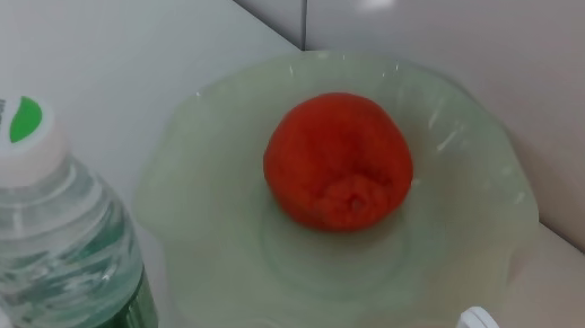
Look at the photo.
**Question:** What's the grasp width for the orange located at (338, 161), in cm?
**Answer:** 8.2

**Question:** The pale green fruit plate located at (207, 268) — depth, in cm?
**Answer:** 39.8

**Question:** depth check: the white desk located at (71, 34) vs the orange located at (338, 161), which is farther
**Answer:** white desk

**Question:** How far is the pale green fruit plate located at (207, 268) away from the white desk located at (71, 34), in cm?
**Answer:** 24.1

